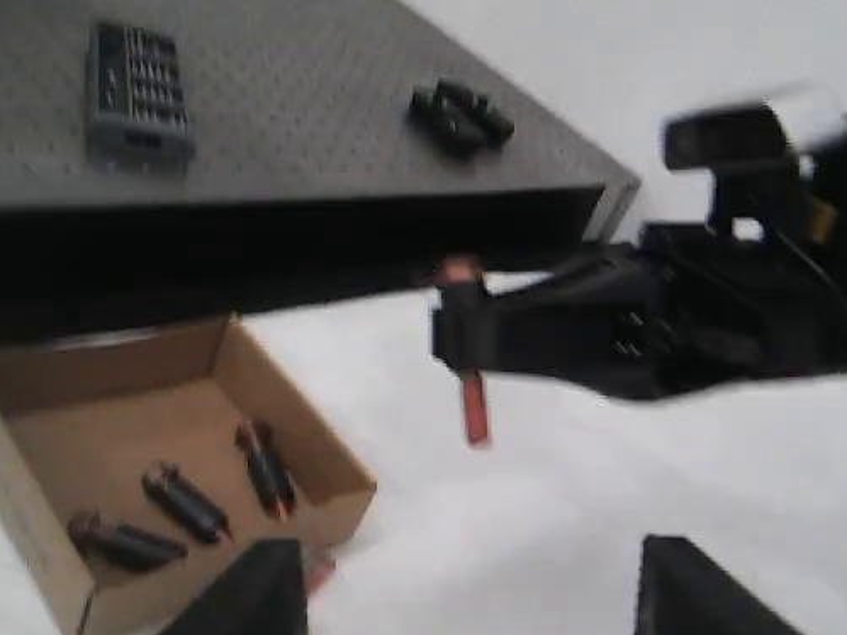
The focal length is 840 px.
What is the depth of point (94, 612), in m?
0.340
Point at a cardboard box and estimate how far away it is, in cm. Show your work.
Position in the image: (61, 425)
Edge pixels: (0, 514), (295, 387)
Span in the image = sqrt((295 - 0)^2 + (514 - 387)^2) = 321 px
Real span: about 15.3 cm
Depth = focal length * real span / span in the image = 840 * 15.3 / 321 = 40.0 cm
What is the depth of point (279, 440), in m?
0.478
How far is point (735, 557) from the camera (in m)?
0.580
